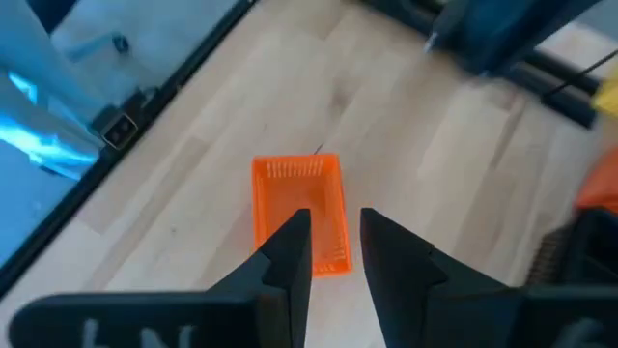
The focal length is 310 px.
> How far does the surface at (173,283) sit from the orange basket at (290,188), in cm?
19.7cm
> Report the point-to-point distance between the surface at (328,121) and the surface at (518,220). Measure in cm.
32.6cm
> What is the distance between the camera and the surface at (106,234), in cm?
41.3cm
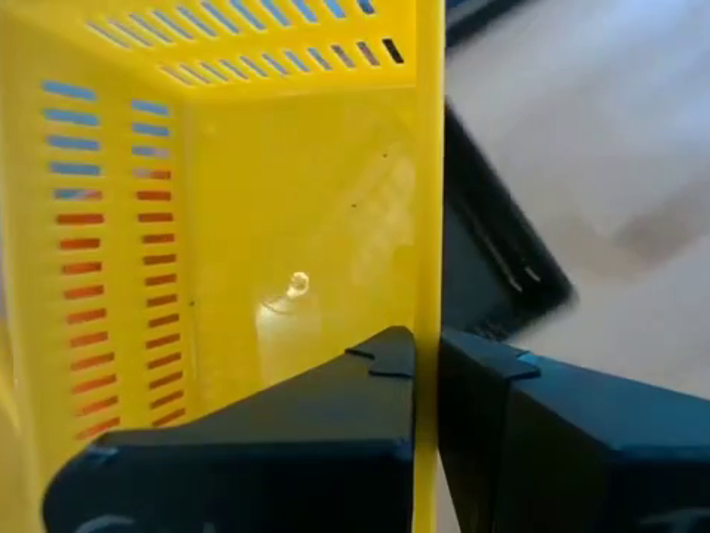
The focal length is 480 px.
> How far does the yellow basket at (265,222) sit from the surface at (46,187), in cm?
7.1cm
> Report the point-to-point distance between the surface at (234,83) and the surface at (159,94). Measure in cm.
2.8cm
> What is the distance between the camera and the surface at (159,94), in cm?
17.9cm
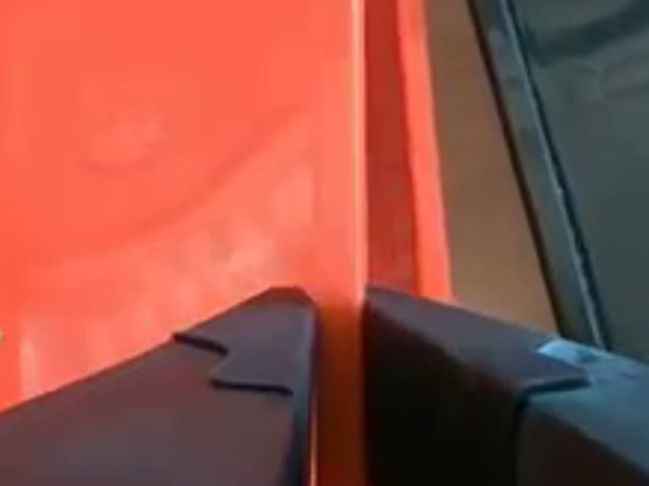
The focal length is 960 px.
> How far does the surface at (395,309) sit from the orange basket at (16,16), in cm?
10.7cm
> Report the point-to-point distance between the surface at (425,416) and the surface at (460,368). Measure in cm.
0.8cm
> What is the distance between the camera and the orange basket at (16,16), in cm?
16.3cm
